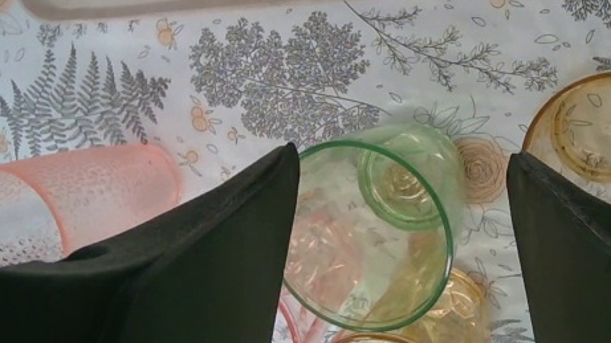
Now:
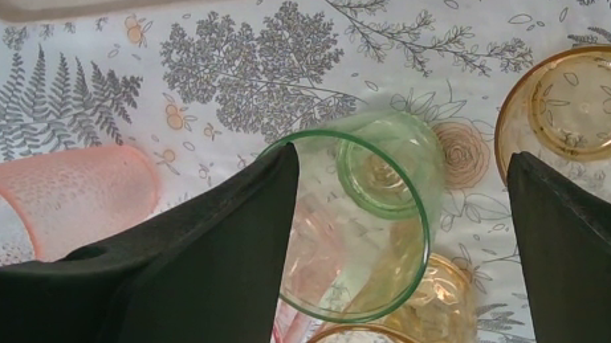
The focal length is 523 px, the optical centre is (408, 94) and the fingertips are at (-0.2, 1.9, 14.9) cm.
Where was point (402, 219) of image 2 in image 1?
[420, 230]
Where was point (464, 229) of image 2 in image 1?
[481, 244]
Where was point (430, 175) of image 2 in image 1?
[453, 189]
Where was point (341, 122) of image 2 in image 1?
[366, 133]
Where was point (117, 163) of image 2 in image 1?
[142, 162]
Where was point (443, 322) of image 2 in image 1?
[460, 335]
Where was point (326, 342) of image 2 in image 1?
out of view
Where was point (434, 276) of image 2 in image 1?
[450, 288]
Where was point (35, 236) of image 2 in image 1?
[64, 230]
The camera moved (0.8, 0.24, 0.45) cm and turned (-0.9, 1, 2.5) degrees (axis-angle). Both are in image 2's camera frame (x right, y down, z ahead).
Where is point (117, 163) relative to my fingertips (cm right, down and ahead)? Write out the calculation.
Match in image 1: (142, 162)
Lens distortion: small
Corrected for the turn = (142, 162) rotated by (0.9, -1, -2.5) degrees = (134, 166)
Disparity in x = 134 − 117 = 17 px
Pixels from centre = 134 − 408 = -274 px
Depth = (focal length × move right − pixels from centre × move ahead) ÷ disparity = (523 × 0.8 − (-274) × 0.45) ÷ 17 = (418.4 − (-123.3)) ÷ 17 = 541.7 ÷ 17 = 31.9 cm
Right of the camera ≈ -18.0 cm
Down from the camera ≈ 4.2 cm
Offset = (right, down, depth) − fingertips = (-18.0, 4.2, 31.9) − (-0.2, 1.9, 14.9) = (-17.8, 2.3, 17.0) cm
Would closing now pinch that exact spot? no
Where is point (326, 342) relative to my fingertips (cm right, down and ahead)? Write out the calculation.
Match in image 1: out of view, so can't triangulate
Depth ≈ 23.7 cm
Right of the camera = (x − centre x) × depth ÷ focal length = (326 − 408) × 23.7 ÷ 523 = -3.7 cm
Down from the camera = (y − centre y) × depth ÷ focal length = (342 − 94) × 23.7 ÷ 523 = 11.2 cm
Offset = (right, down, depth) − fingertips = (-3.7, 11.2, 23.7) − (-0.2, 1.9, 14.9) = (-3.5, 9.3, 8.8) cm
Would closing now pinch that exact spot? no
